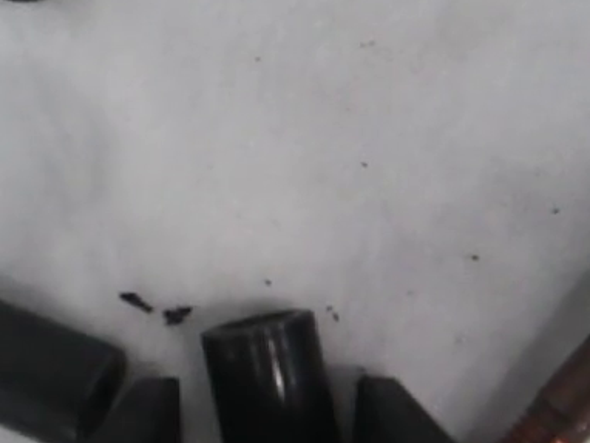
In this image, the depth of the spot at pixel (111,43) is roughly 11.4 cm.
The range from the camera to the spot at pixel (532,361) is 11.4 cm.
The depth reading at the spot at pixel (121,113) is 11.3 cm.
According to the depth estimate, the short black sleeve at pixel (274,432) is 10.6 cm from the camera.
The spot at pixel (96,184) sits 11.3 cm from the camera.
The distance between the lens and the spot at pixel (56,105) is 11.3 cm.
